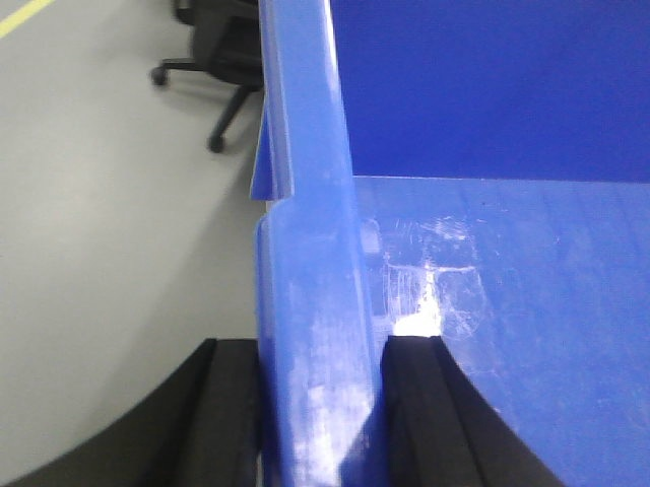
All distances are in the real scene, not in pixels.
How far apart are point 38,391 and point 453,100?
1245 millimetres

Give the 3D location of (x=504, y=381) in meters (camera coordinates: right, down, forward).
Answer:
(0.109, 0.090, 0.284)

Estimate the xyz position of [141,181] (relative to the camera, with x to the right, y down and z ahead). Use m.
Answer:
(-0.497, -0.120, 1.502)

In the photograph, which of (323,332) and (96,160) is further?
(96,160)

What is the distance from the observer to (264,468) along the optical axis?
102 mm

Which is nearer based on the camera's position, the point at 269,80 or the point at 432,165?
the point at 269,80

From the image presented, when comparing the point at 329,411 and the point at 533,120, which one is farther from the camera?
the point at 533,120

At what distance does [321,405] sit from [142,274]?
1.26m

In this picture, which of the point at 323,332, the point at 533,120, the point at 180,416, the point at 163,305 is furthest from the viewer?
the point at 163,305

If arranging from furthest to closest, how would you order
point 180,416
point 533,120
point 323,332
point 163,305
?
1. point 163,305
2. point 533,120
3. point 323,332
4. point 180,416

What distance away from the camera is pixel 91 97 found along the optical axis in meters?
1.66

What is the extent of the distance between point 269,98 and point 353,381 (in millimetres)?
68

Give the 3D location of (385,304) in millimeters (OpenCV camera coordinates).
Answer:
(45, 50, 302)

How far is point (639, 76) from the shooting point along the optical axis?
10.96 inches

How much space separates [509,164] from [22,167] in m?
1.52

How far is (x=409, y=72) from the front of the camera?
0.25m

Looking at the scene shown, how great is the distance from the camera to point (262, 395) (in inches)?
3.97

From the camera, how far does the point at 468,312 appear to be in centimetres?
30.2

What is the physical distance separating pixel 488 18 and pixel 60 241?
140.9cm

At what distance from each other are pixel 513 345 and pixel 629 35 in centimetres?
17.7

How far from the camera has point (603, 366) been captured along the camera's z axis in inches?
11.99

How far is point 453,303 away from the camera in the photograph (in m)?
0.30

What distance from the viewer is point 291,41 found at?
12.8cm
